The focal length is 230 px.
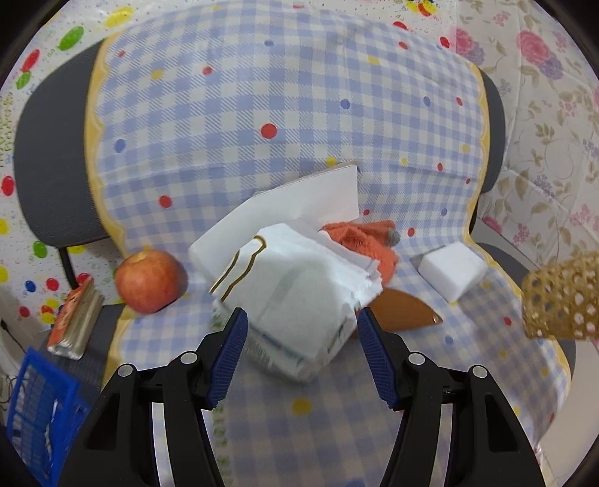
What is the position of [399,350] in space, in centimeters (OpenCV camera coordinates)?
(3.9, 3.8, 8.2)

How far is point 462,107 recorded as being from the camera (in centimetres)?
23.9

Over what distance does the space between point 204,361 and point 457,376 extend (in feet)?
0.323

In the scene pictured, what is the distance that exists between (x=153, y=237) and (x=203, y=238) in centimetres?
8.7

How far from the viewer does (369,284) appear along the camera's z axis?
187 millimetres

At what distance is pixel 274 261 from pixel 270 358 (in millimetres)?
81

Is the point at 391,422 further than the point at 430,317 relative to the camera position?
No

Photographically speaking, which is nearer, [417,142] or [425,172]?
[417,142]

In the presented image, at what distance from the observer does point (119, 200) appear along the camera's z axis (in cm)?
19.1

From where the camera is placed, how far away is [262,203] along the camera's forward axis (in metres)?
0.235

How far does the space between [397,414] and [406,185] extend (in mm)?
272

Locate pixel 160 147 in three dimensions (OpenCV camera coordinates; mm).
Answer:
(-138, -105, 177)

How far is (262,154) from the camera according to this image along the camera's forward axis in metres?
0.208

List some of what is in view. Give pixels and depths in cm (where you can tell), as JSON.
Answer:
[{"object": "white block", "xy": [451, 271], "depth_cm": 24.9}, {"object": "red apple", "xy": [149, 281], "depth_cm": 20.9}, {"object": "orange packet", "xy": [75, 318]}, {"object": "orange cloth", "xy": [359, 239], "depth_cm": 25.3}, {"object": "crumpled white carton", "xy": [299, 295], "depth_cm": 16.6}, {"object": "blue crate", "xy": [37, 408]}]

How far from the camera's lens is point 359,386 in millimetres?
165

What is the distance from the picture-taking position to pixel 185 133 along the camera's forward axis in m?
0.178

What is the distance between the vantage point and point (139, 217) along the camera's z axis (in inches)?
8.31
